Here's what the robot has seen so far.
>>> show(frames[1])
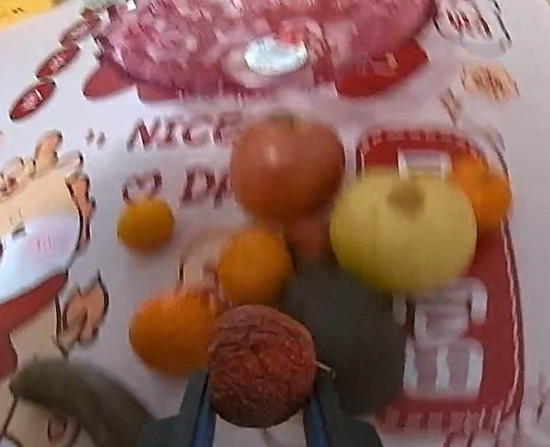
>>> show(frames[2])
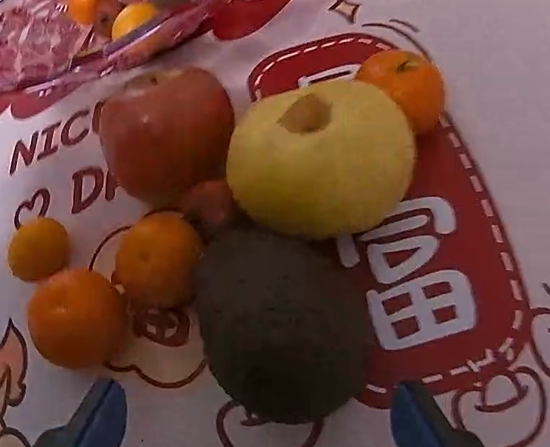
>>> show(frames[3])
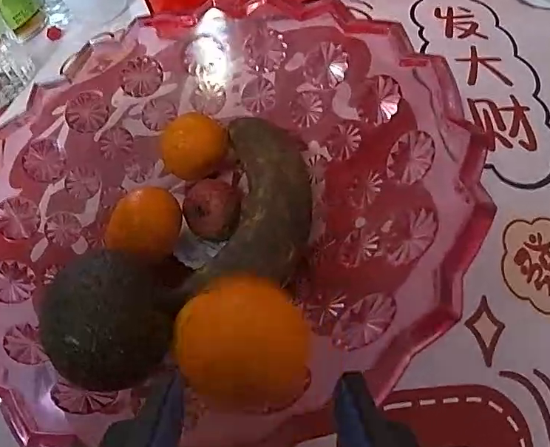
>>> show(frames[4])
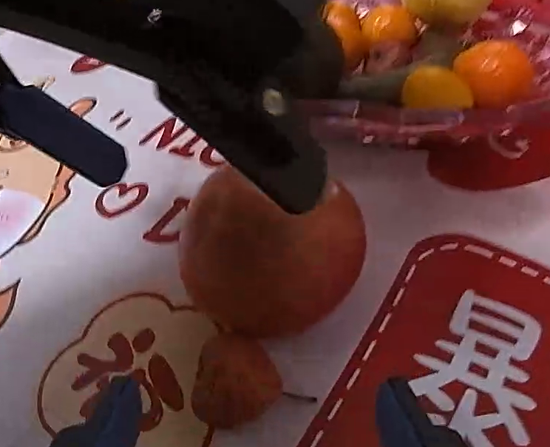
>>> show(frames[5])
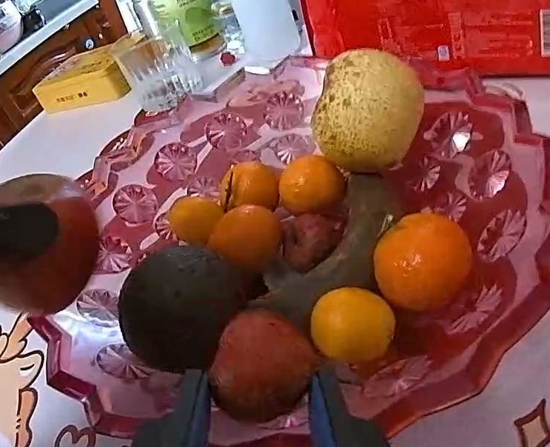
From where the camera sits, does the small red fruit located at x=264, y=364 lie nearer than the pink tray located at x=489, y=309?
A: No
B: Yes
B: Yes
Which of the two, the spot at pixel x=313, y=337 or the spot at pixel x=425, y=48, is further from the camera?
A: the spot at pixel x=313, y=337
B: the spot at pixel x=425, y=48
B: the spot at pixel x=425, y=48
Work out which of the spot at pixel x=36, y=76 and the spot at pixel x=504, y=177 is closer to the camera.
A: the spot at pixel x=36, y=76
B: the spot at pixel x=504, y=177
B: the spot at pixel x=504, y=177
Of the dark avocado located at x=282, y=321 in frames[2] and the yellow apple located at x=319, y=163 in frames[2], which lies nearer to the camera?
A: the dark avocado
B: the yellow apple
A: the dark avocado
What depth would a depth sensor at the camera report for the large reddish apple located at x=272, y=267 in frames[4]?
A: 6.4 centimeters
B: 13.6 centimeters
B: 13.6 centimeters
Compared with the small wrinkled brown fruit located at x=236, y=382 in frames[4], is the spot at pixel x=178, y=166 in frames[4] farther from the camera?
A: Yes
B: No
A: Yes
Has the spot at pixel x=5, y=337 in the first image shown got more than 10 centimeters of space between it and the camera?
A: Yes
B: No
A: Yes
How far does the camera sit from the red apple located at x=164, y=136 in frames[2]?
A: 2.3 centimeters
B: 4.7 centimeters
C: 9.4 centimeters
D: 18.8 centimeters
D: 18.8 centimeters
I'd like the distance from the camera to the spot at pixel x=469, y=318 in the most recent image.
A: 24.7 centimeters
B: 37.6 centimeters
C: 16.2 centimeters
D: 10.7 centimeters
C: 16.2 centimeters
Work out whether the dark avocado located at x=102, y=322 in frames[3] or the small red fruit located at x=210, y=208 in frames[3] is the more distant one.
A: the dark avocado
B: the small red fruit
B: the small red fruit
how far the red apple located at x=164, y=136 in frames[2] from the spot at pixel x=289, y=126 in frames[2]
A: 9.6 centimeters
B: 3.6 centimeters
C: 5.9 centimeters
C: 5.9 centimeters
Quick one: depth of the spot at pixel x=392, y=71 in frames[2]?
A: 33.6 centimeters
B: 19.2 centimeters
B: 19.2 centimeters
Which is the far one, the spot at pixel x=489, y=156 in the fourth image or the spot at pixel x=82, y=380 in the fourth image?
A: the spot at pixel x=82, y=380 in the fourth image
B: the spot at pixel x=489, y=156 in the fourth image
B: the spot at pixel x=489, y=156 in the fourth image
